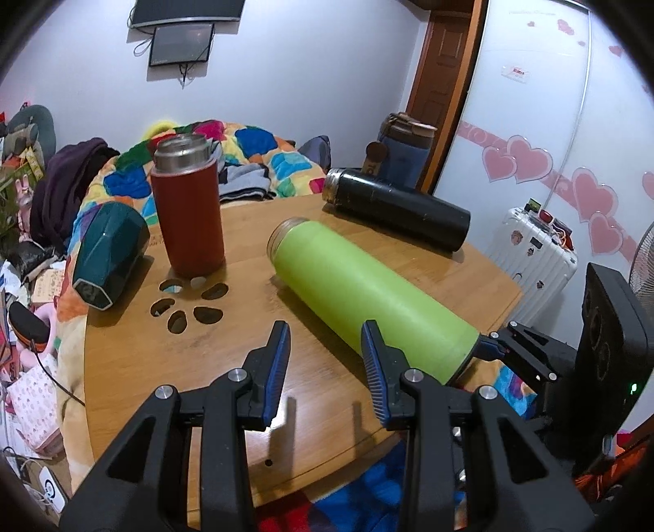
Question: Depth estimate for the tall lime-green cup @ <368, 295>, please. Answer in inches. Tell me briefly.
Answer: In camera coordinates, the tall lime-green cup @ <368, 295> has a depth of 6.5 in.

Question: Judge whether the black flask @ <401, 213> lies more than 30 in away from the camera. Yes or no?
Answer: no

Question: Depth of the red flask @ <188, 213> from the viewer, in inches? Tell me briefly.
Answer: The red flask @ <188, 213> lies at roughly 7.1 in from the camera.

Question: For this image, determine the depth of the round wooden table @ <135, 360>. Answer in inches. Tell me briefly.
Answer: The camera is separated from the round wooden table @ <135, 360> by 5.7 in.

Question: What depth would a depth sensor at the camera report for point <509, 170>, in inches? Tell me briefly.
Answer: The camera is separated from point <509, 170> by 41.7 in.

Question: Looking at this photo, is point <520, 338> or point <339, 105> farther from where the picture was taken? Tell me briefly.
Answer: Of point <520, 338> and point <339, 105>, the one sitting further away is point <339, 105>.

Question: Let me know the depth of point <322, 73>. Answer in inches. Tell me briefly.
Answer: The estimated depth of point <322, 73> from the camera is 62.9 in.

